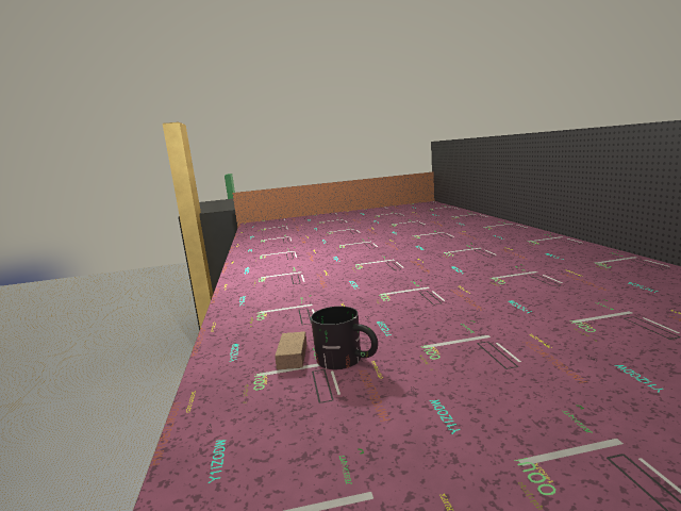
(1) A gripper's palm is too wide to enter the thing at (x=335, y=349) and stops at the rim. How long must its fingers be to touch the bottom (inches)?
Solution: 2.7
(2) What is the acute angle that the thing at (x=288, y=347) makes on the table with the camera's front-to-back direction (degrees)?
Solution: 1
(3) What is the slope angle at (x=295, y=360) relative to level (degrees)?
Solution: 89
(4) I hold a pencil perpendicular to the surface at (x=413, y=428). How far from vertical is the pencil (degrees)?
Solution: 0
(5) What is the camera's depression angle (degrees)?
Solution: 14
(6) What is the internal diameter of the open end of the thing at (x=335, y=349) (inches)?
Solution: 2.7
